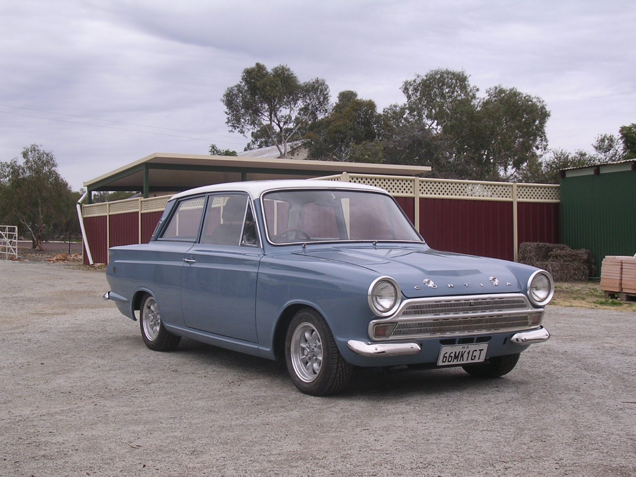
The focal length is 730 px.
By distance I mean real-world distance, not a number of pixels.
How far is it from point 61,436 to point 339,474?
72.4 inches

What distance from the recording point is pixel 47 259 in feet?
110

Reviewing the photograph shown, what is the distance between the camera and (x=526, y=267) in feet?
18.7

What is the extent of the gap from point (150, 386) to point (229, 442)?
186 cm

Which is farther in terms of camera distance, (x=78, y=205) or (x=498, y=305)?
(x=78, y=205)

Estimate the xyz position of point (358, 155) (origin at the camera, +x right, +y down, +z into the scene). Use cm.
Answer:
(236, -482, 4244)

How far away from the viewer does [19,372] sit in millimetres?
6539

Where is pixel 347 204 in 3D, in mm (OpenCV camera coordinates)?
(263, -306, 6496)

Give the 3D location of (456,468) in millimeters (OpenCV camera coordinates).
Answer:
(701, 1167, 3691)

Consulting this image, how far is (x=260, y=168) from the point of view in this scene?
26.6 meters

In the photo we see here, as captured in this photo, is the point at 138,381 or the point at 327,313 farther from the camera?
the point at 138,381

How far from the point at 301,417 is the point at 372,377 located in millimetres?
1492

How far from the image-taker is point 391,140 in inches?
1734

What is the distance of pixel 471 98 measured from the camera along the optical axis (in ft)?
171

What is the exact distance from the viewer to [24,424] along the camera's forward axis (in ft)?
15.4

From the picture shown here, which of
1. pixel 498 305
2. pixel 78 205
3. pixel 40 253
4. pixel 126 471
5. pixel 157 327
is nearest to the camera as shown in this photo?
pixel 126 471

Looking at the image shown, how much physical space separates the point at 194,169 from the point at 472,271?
2086 cm

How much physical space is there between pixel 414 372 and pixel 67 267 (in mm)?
22561

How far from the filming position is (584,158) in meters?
42.2

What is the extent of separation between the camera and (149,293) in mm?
7586

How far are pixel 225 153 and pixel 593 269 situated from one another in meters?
48.3

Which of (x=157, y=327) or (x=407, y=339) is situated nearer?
(x=407, y=339)

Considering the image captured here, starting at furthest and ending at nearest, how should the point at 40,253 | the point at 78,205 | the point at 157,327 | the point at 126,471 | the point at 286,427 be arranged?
the point at 40,253 > the point at 78,205 > the point at 157,327 > the point at 286,427 > the point at 126,471
